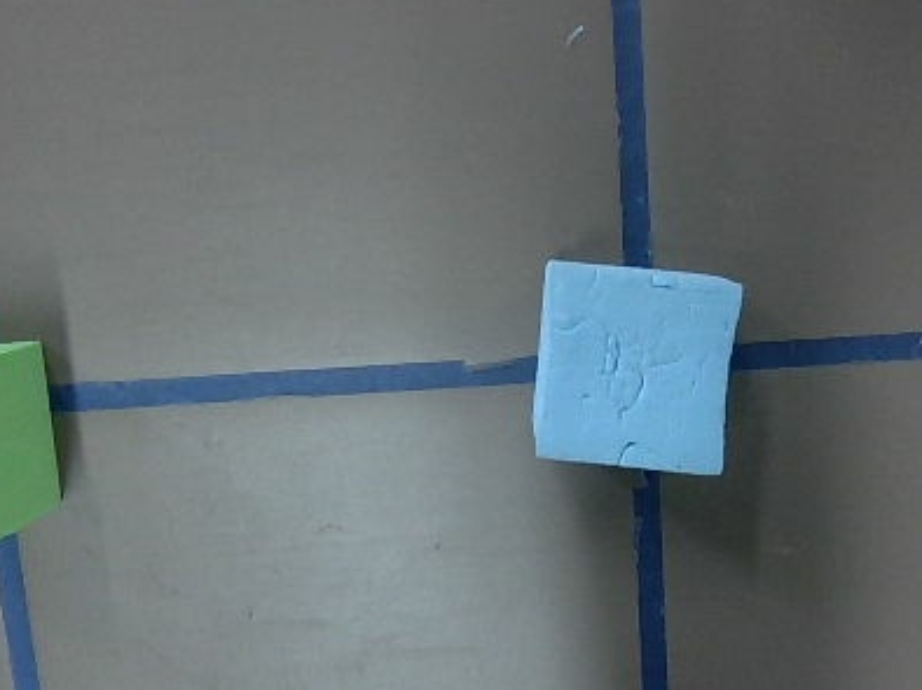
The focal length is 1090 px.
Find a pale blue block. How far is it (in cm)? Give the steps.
Position in the image: (637, 342)
Opposite edges: (626, 467), (645, 269)
Apparent size = √((645 − 626)² + (467 − 269)²) = 199 px
True size ≈ 6.1 cm
Distance from the camera = focal length × true size ÷ apparent size = 1090 × 6.1 ÷ 199 = 33.4 cm
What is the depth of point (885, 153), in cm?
37.7
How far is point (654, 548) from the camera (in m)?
0.405
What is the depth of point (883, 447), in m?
0.397
